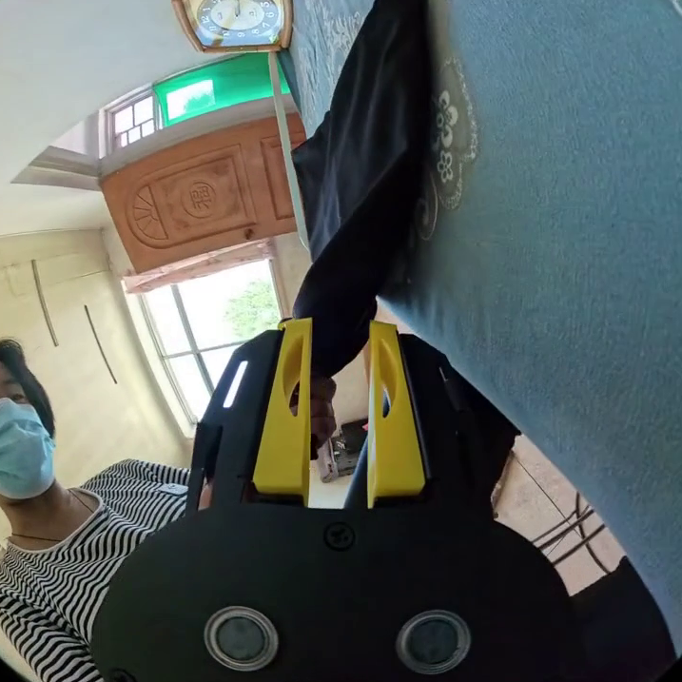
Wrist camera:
the surface at x=127, y=168 vs the surface at x=386, y=457 closest ... The surface at x=386, y=457
measured distance the surface at x=526, y=321 to the surface at x=127, y=168 ... 2.2 m
straight-line distance the surface at x=265, y=273 to the surface at x=386, y=457 ... 2.8 m
closer one (the surface at x=265, y=273, the surface at x=224, y=142) ... The surface at x=224, y=142
shallower of the surface at x=440, y=248 and the surface at x=247, y=159 ... The surface at x=440, y=248
point-to-point distance the surface at x=440, y=248–the surface at x=224, y=142 ... 1.9 m
